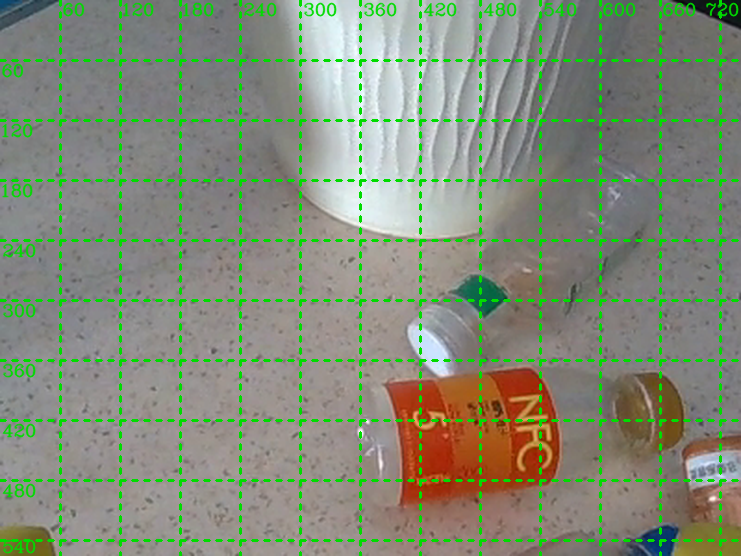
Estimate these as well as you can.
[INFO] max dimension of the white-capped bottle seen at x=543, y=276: 16.8 centimeters
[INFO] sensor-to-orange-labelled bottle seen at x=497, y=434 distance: 32.7 centimeters
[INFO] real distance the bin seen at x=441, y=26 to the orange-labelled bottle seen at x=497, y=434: 18.7 centimeters
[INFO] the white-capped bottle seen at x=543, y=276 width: 6.0 centimeters
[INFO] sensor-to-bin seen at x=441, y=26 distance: 33.1 centimeters
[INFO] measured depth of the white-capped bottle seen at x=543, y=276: 38.7 centimeters
